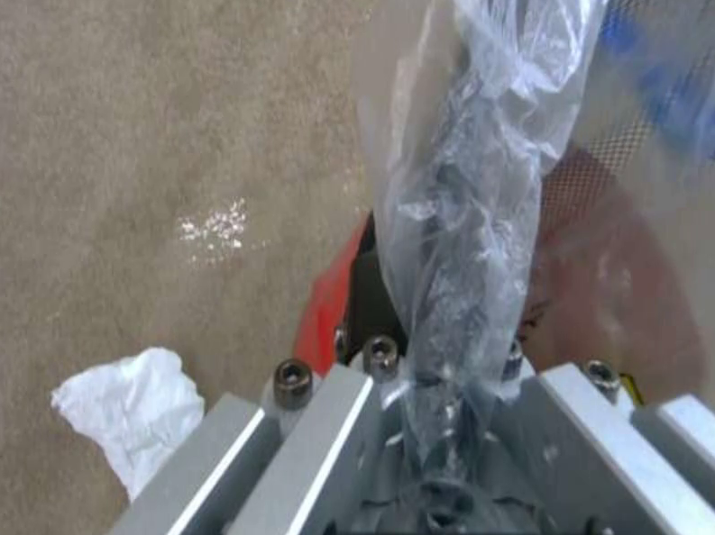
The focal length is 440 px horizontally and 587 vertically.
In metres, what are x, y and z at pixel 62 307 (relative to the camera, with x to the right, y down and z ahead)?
(-0.258, 0.026, 0.395)

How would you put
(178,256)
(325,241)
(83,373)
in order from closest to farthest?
(83,373)
(178,256)
(325,241)

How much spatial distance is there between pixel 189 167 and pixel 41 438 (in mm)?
218

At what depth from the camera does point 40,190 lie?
16.13 inches

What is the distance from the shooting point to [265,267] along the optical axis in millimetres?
452

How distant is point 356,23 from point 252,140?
18.7 cm

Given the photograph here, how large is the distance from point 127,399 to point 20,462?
90 mm

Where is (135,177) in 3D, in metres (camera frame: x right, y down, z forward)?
(-0.217, -0.066, 0.436)

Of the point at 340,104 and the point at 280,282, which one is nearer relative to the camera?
the point at 280,282

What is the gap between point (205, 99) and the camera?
1.553 feet

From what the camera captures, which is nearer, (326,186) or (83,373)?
(83,373)

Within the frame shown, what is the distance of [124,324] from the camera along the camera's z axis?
0.406 m

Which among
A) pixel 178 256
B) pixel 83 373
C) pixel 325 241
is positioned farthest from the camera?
pixel 325 241

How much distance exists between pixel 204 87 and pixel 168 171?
0.083 m

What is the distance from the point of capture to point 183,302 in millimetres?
424

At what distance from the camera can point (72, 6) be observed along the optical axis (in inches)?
17.97

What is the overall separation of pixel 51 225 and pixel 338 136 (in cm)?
28.9

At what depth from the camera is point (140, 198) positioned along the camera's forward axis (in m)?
0.433

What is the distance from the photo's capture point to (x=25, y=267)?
1.291 feet

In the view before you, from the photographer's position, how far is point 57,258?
15.82 inches

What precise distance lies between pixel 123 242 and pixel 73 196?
0.056 meters

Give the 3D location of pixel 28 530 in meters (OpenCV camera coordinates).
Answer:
(-0.257, 0.154, 0.357)

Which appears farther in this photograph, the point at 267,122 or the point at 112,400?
the point at 267,122
